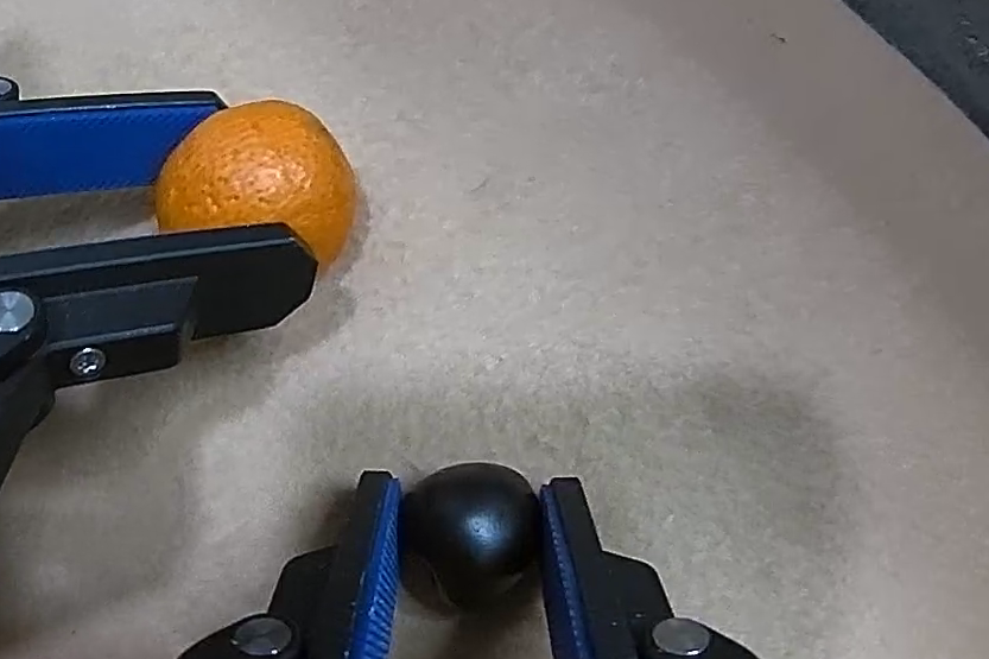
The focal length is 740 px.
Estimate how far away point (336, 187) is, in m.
0.122
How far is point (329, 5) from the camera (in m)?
0.157
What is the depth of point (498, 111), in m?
0.147
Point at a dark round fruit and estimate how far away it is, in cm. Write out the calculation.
Position in the image: (470, 519)
Endpoints: (431, 475), (521, 578)
Size in pixels = sqrt((521 - 431)^2 + (578 - 475)^2) = 137 px
True size: about 2.2 cm
Depth = focal length * true size / size in pixels = 740 * 2.2 / 137 = 11.9 cm
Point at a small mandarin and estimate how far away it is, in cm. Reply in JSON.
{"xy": [260, 160], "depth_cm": 11.4}
